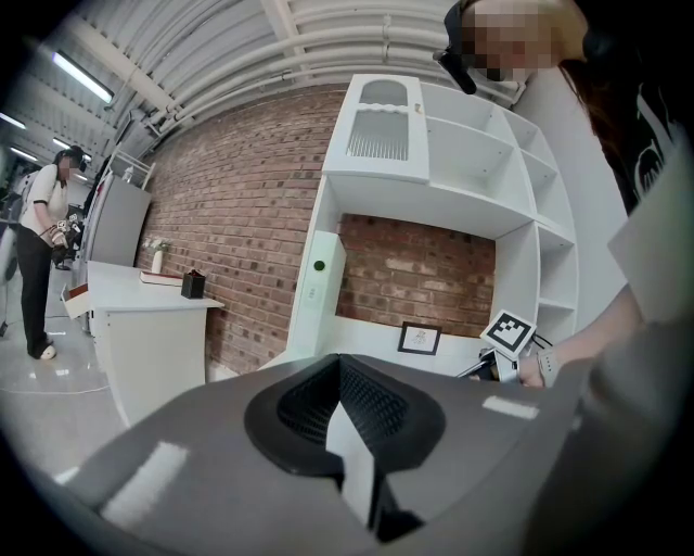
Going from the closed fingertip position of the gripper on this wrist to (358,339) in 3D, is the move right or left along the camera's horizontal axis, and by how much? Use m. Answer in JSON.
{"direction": "right", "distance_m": 0.050}

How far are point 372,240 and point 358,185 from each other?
0.287 meters

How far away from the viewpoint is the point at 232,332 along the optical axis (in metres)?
0.768

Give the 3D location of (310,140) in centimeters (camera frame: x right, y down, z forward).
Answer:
(-19.6, -81.6, 81.9)

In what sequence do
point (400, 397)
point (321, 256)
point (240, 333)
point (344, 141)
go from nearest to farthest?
1. point (400, 397)
2. point (321, 256)
3. point (344, 141)
4. point (240, 333)

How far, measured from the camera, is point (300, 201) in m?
0.779

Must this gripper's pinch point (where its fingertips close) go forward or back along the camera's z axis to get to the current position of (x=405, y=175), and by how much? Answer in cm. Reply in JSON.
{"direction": "forward", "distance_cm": 27.1}

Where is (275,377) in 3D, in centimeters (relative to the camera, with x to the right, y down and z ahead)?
(-3.4, 5.2, 7.2)

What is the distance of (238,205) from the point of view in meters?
0.842

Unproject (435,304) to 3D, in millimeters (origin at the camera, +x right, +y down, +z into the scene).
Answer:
(396, 127, 641)

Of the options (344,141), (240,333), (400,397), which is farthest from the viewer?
(240,333)

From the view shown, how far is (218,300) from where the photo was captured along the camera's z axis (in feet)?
2.627

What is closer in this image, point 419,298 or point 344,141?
point 344,141

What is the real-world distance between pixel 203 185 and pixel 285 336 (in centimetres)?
128.0

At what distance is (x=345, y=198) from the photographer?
553 mm

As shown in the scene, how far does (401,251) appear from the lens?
685 mm

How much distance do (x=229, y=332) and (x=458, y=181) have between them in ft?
4.587

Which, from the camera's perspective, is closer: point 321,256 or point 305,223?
point 321,256

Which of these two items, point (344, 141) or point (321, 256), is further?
point (344, 141)

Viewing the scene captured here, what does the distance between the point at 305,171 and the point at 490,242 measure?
1.021m

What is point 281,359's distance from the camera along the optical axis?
1.121 feet

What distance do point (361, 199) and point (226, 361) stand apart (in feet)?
3.547

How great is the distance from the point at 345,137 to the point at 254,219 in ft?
2.106

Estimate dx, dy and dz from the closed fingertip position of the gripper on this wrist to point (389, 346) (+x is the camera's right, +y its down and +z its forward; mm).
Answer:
(167, 216, 460)

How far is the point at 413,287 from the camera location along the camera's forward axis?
2.175 feet

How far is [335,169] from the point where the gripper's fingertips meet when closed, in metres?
0.463

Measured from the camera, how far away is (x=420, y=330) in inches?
21.53
